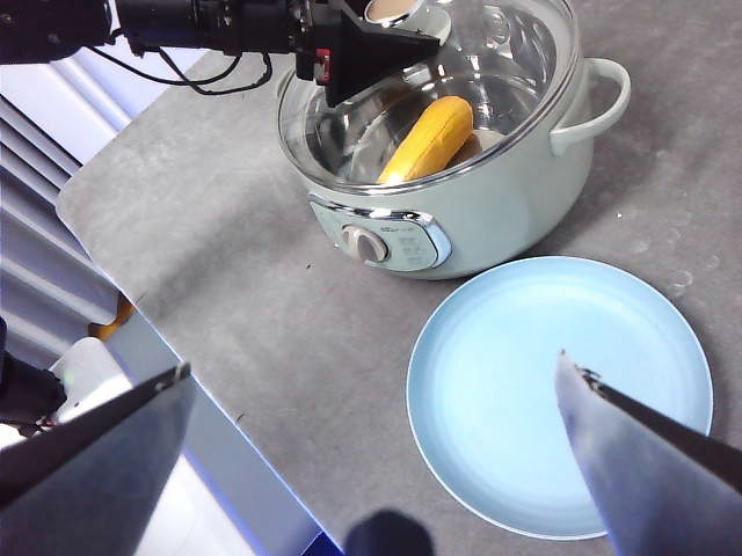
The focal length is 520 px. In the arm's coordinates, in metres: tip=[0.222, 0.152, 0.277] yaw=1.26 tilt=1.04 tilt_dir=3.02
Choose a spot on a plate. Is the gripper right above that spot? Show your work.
Plate: pixel (485, 419)
Going straight down, the gripper lands at: (502, 552)
Gap right in the picture ≈ 0.000 m
Gap up in the picture ≈ 0.084 m
Picture right, in the arm's axes = (cos(yaw), sin(yaw)) = (cos(1.26), sin(1.26)) = (0.306, 0.952)
Picture up, in the arm's axes = (-sin(yaw), cos(yaw)) = (-0.952, 0.306)
Move = gap right × picture right + gap up × picture up = 0.000 × (0.306, 0.952) + 0.084 × (-0.952, 0.306) = (-0.080, 0.026) m
New position = tip + move = (0.222, 0.152) + (-0.080, 0.026) = (0.142, 0.178) m
Distance to move = √((-0.080)² + 0.026²) = 0.084 m
Lined up (within 0.02 m)? 0.084 ≥ 0.02, so no
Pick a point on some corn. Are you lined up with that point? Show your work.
Corn: pixel (444, 126)
Going straight down, the gripper lands at: (502, 552)
Gap right in the picture ≈ 0.004 m
Gap up in the picture ≈ 0.309 m
Picture right, in the arm's axes = (cos(yaw), sin(yaw)) = (cos(1.26), sin(1.26)) = (0.306, 0.952)
Picture up, in the arm's axes = (-sin(yaw), cos(yaw)) = (-0.952, 0.306)
Move = gap right × picture right + gap up × picture up = 0.004 × (0.306, 0.952) + 0.309 × (-0.952, 0.306) = (-0.293, 0.098) m
New position = tip + move = (0.222, 0.152) + (-0.293, 0.098) = (-0.071, 0.250) m
Distance to move = √((-0.293)² + 0.098²) = 0.309 m
Lined up (within 0.02 m)? 0.309 ≥ 0.02, so no
